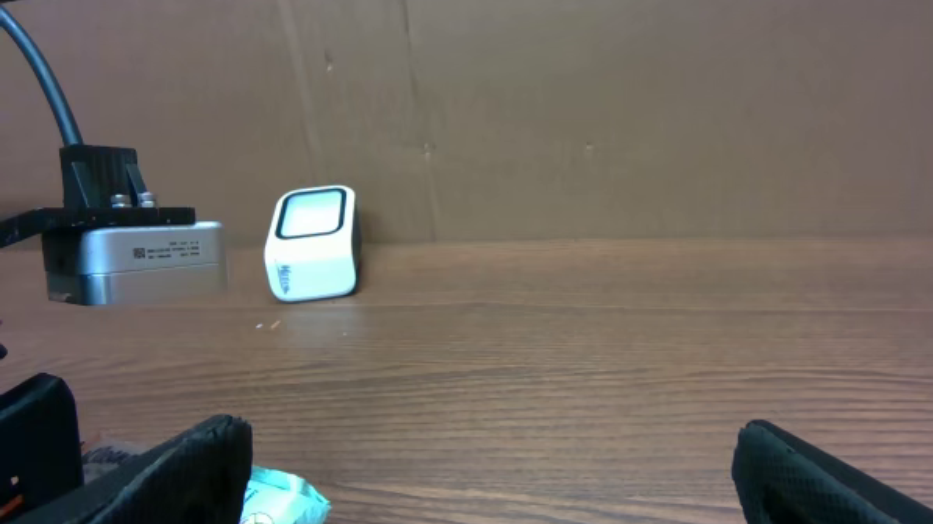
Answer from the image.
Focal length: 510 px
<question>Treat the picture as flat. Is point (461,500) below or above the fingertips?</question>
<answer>below</answer>
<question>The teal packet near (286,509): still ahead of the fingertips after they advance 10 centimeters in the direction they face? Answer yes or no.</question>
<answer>no</answer>
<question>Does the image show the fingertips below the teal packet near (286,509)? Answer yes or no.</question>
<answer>no</answer>
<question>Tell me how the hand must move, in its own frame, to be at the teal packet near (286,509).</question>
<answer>left: 7.4 centimeters, down: 8.3 centimeters, forward: 5.2 centimeters</answer>
